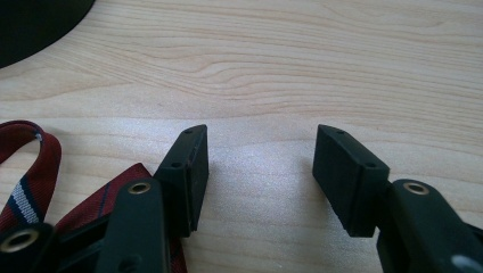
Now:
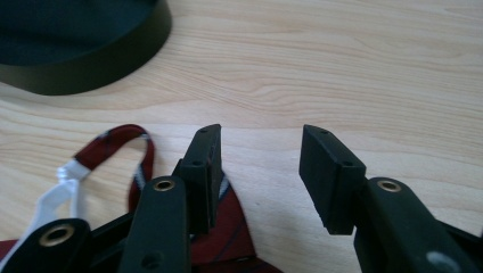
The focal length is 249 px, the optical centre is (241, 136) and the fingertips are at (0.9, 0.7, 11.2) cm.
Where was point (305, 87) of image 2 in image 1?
[264, 63]
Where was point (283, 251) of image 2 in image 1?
out of view
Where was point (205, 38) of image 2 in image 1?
[140, 6]
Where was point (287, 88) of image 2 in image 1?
[242, 65]
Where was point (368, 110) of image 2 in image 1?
[341, 91]
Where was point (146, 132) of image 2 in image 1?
[41, 131]
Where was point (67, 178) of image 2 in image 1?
out of view
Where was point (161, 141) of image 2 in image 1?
[72, 142]
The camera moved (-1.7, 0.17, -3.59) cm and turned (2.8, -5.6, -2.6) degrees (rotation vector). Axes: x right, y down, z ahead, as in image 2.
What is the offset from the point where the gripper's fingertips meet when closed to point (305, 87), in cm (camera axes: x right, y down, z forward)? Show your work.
In image 1: (264, 63)
Lens distortion: small
With the camera's turn undone = (264, 63) rotated by (-2.8, 5.6, 2.6) degrees = (291, 77)
Parallax in x = 291 − 305 = -14 px
Pixels from centre = 291 − 241 = 50 px
Depth = (focal length × move right − pixels from centre × move ahead) ÷ parallax = (249 × (-1.7) − 50 × (-3.59)) ÷ (-14) = (-423.3 − (-179.5)) ÷ (-14) = -243.8 ÷ (-14) = 17.4 cm
Right of the camera = (x − centre x) × depth ÷ focal length = (305 − 241) × 17.4 ÷ 249 = 4.5 cm
Down from the camera = (y − centre y) × depth ÷ focal length = (87 − 136) × 17.4 ÷ 249 = -3.4 cm
Offset = (right, down, depth) − fingertips = (4.5, -3.4, 17.4) − (0.9, 0.7, 11.2) = (3.6, -4.1, 6.2) cm
If I closed now, would that point be between the fingertips? no
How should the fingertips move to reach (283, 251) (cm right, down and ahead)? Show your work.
In image 1: out of view, so can't triangulate
Estimated depth ≈ 12.1 cm
Right of the camera = (x − centre x) × depth ÷ focal length = (283 − 241) × 12.1 ÷ 249 = 2.0 cm
Down from the camera = (y − centre y) × depth ÷ focal length = (251 − 136) × 12.1 ÷ 249 = 5.6 cm
Offset = (right, down, depth) − fingertips = (2.0, 5.6, 12.1) − (0.9, 0.7, 11.2) = (1.1, 4.9, 0.9) cm
If I closed now, would that point be between the fingertips? no
